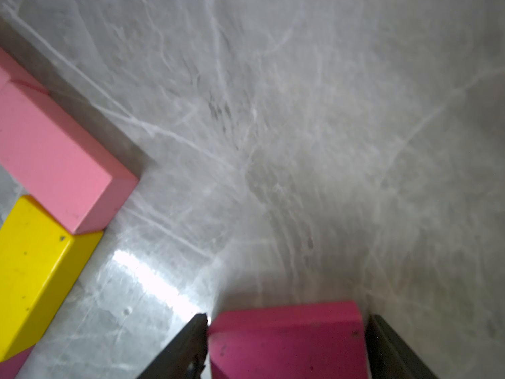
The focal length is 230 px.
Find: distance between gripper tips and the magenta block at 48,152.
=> 120 mm.
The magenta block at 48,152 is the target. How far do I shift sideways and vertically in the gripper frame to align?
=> 98 mm left / 62 mm up.
